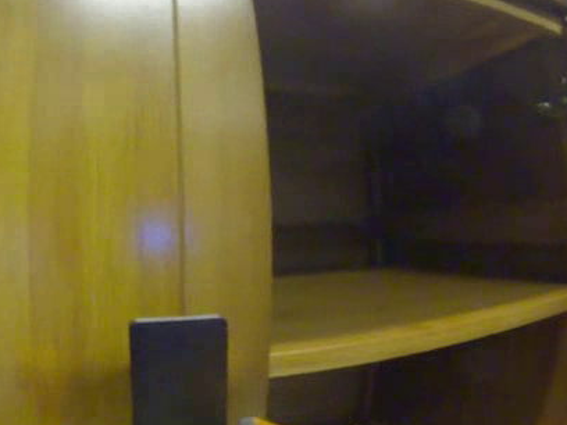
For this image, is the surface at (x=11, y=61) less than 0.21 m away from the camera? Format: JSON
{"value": true}
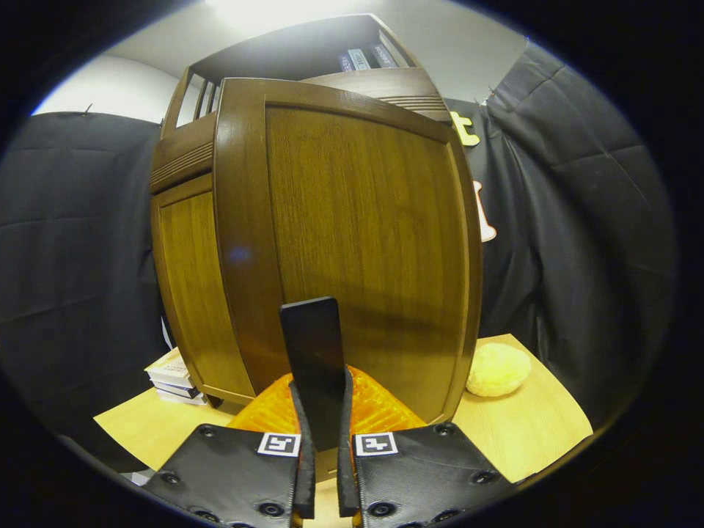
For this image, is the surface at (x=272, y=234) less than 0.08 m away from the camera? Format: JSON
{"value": false}
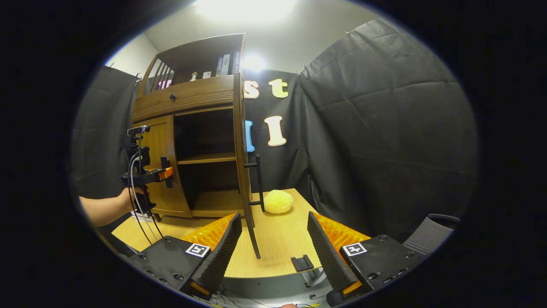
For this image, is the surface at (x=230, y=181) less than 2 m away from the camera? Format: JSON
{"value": true}
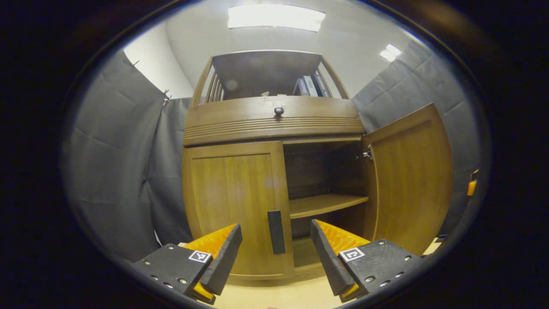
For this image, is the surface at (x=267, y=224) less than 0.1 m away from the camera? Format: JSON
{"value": false}
